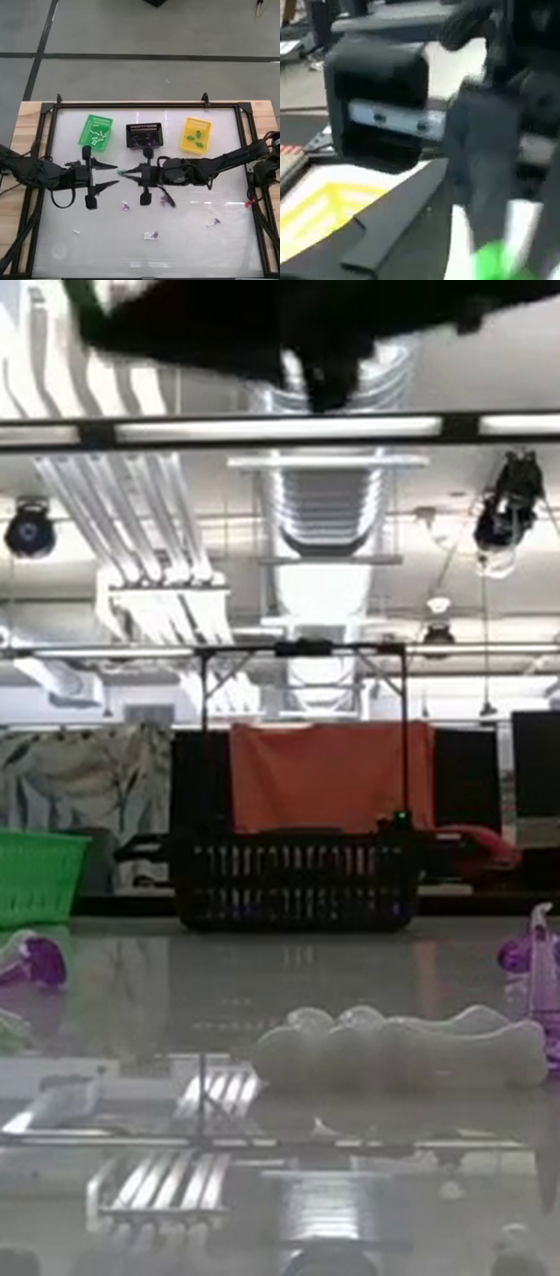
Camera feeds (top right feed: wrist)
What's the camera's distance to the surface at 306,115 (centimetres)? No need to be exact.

340 cm

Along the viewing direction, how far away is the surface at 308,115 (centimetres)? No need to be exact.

340 cm

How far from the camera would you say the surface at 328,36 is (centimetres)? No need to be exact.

449 cm

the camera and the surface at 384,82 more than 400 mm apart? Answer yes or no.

No

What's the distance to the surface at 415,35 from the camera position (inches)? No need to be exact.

41 in

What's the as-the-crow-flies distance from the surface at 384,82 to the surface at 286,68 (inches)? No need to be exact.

177 in

